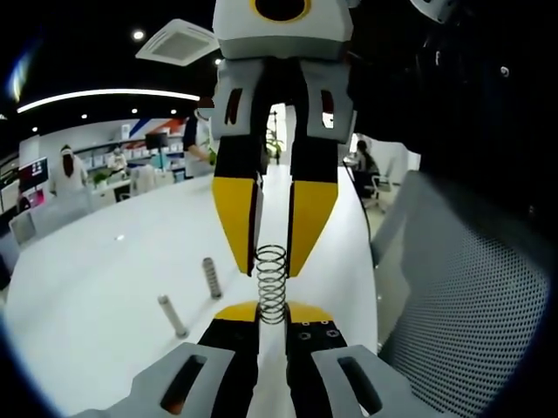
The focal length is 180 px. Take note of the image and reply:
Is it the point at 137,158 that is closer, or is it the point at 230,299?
the point at 230,299

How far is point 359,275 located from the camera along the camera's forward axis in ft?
0.82

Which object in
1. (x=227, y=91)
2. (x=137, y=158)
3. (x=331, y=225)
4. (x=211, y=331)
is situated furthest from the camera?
(x=137, y=158)

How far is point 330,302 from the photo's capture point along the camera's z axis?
0.673ft

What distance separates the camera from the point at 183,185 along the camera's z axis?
108.8cm

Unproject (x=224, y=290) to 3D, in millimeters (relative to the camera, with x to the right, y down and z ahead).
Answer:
(-72, 103, 231)

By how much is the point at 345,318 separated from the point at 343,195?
1.964 ft

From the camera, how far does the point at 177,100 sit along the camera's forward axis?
3.69 metres

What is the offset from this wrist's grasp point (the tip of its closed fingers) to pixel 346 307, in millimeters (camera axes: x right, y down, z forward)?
(81, 54, 78)

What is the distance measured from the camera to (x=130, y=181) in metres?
2.14

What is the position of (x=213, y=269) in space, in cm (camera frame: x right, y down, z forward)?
(-7.8, 6.7, 21.0)

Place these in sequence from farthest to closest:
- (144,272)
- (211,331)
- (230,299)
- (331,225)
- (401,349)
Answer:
(331,225) > (144,272) > (230,299) > (401,349) > (211,331)

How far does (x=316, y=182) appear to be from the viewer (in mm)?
82

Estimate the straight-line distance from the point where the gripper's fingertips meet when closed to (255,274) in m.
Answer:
0.16

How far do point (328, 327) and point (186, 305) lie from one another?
0.651ft

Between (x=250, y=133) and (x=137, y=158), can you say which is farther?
(x=137, y=158)

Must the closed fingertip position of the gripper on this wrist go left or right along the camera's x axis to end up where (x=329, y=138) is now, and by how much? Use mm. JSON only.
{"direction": "right", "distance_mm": 22}

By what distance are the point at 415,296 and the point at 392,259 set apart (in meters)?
0.10

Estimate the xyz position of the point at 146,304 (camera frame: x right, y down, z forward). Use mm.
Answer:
(-179, 122, 184)

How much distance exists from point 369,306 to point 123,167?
3.86 meters

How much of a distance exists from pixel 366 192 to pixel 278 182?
2.71 metres

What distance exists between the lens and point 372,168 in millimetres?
3105

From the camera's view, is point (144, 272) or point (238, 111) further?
point (144, 272)

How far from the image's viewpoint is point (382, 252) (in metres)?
0.30

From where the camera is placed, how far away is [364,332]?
15.4 centimetres

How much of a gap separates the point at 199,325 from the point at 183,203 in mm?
609

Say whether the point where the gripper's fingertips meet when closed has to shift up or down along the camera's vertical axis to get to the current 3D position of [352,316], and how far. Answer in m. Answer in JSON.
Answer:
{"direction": "down", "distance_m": 0.060}
